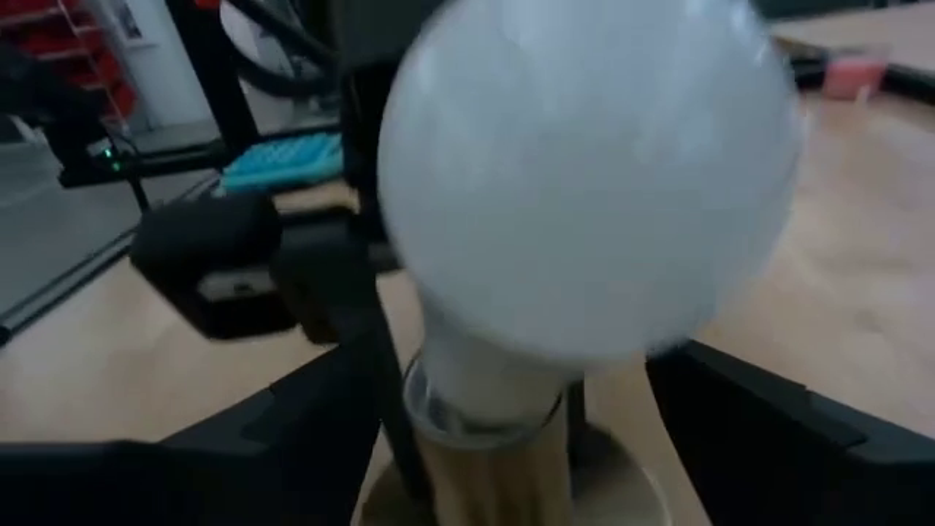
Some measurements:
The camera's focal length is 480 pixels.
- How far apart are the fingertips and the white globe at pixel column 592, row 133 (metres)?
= 0.064
